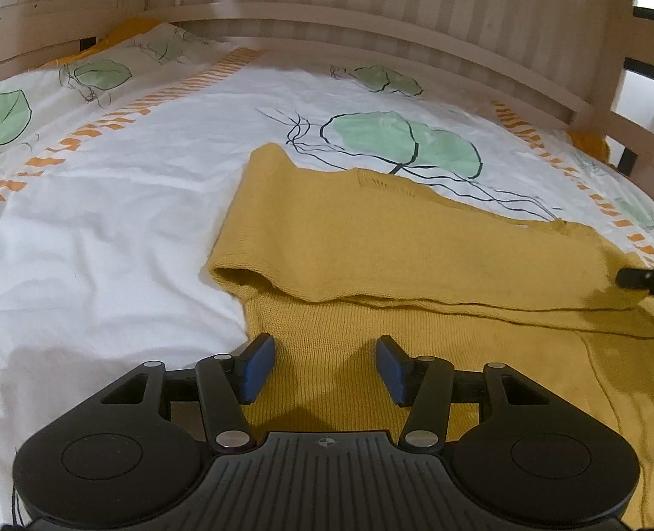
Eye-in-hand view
What depth would a depth sensor at the camera report for the spot at pixel column 84, row 362, in centimetres? Return JSON.
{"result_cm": 10.1}
Which one's further back, the spot at pixel column 98, row 97 or the spot at pixel column 305, row 73? Return JSON.
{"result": "spot at pixel column 305, row 73"}
When you look at this picture and think about how far things are from the camera, which would you say is nearer, the spot at pixel column 242, row 357 or the spot at pixel column 186, row 194? Return JSON.
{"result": "spot at pixel column 242, row 357"}
how far away is the spot at pixel column 335, row 263 from the camera in this shot
I need it in centimetres. Return JSON.
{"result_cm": 17.3}
Quick one: depth of the spot at pixel column 198, row 189, in centimetres? Return JSON.
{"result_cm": 22.6}
If you stretched a string from the spot at pixel column 186, row 194 straight to the spot at pixel column 84, row 362, how long would it be, in centimetres? Return JSON.
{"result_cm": 15.0}
